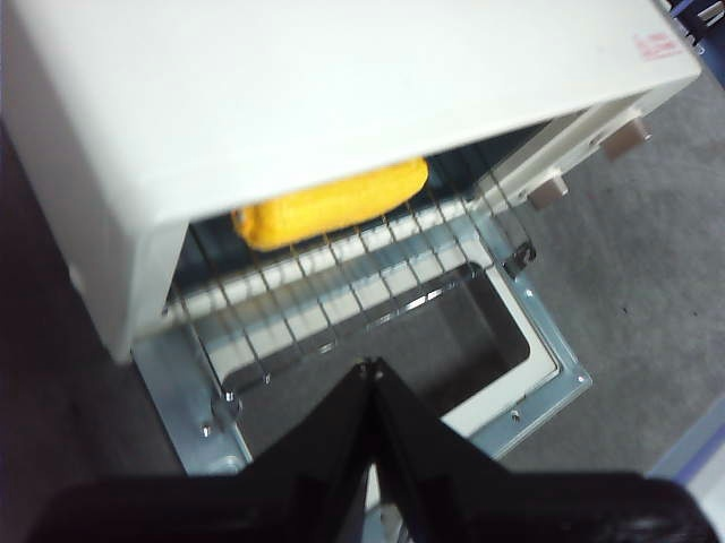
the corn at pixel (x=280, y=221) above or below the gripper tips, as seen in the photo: above
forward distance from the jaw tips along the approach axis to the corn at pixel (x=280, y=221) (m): 0.14
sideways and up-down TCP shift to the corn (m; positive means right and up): -0.05, +0.01
